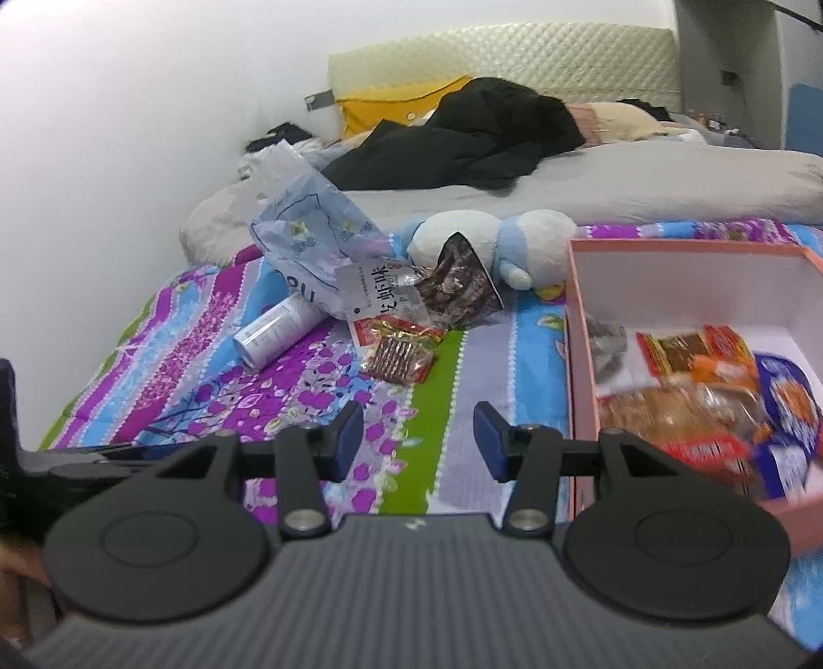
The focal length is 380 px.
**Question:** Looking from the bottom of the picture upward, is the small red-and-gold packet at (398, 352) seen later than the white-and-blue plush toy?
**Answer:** No.

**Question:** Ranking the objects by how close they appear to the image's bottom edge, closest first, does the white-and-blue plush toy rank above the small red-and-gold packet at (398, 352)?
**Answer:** No.

